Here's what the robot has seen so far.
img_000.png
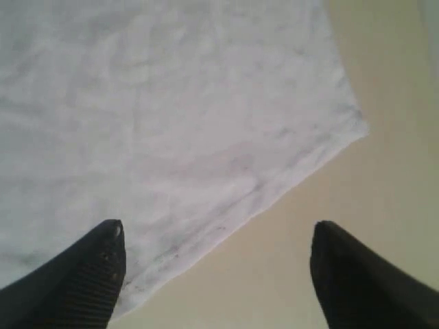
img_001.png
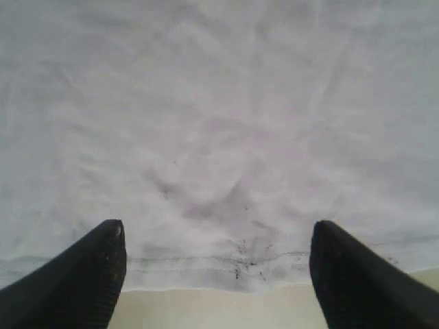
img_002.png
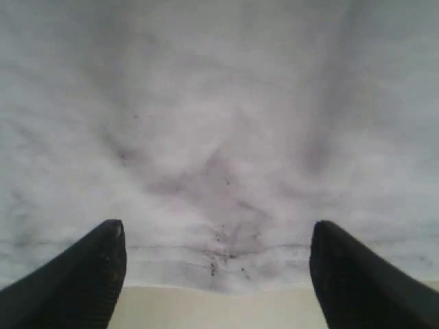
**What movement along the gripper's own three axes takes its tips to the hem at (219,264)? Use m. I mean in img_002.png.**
0.001 meters to the right, 0.032 meters down, 0.028 meters forward

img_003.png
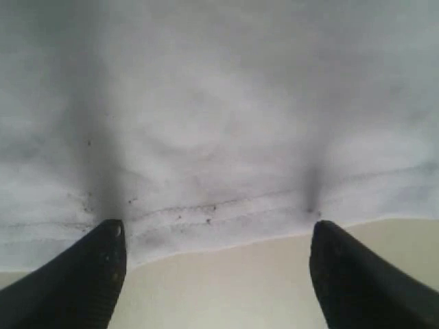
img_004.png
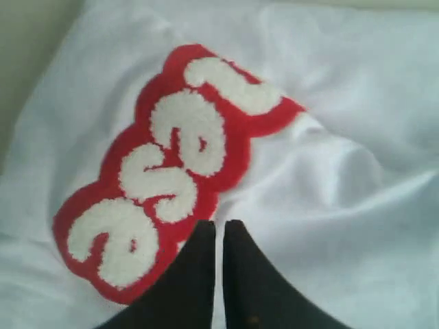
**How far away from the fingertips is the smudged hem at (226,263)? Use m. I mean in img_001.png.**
0.088 meters

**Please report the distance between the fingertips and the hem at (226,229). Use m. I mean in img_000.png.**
0.161 meters

